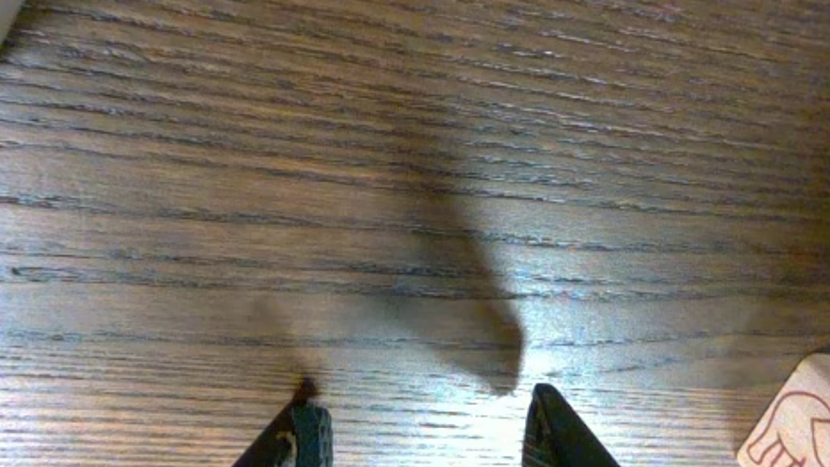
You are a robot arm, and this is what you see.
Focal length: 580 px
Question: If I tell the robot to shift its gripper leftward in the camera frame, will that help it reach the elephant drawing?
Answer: no

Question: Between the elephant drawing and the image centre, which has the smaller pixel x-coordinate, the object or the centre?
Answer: the centre

